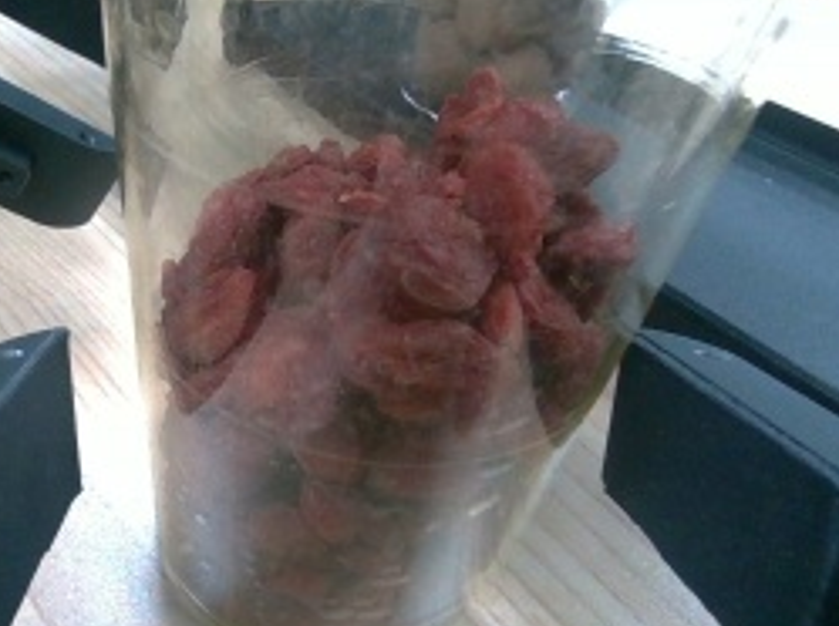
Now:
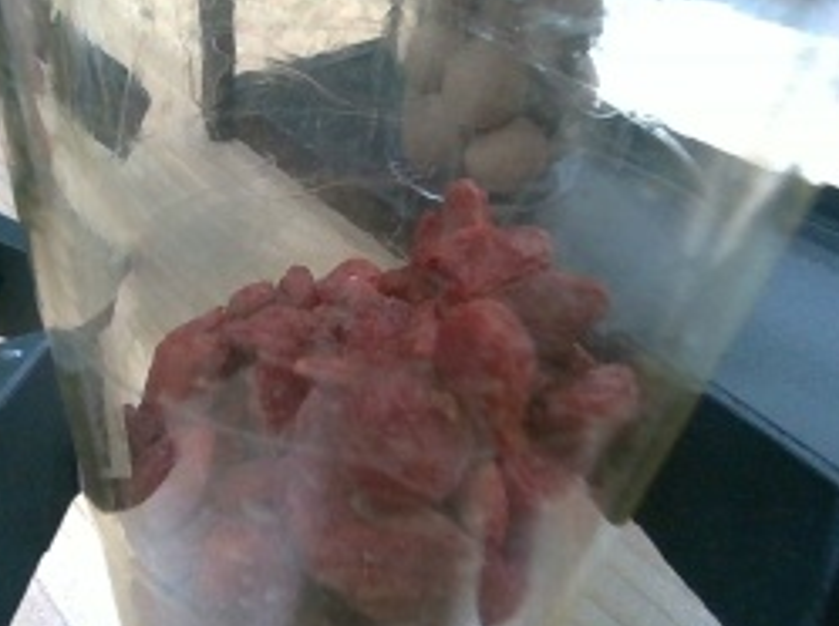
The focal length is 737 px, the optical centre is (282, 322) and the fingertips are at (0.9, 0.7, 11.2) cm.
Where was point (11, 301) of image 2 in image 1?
[45, 179]
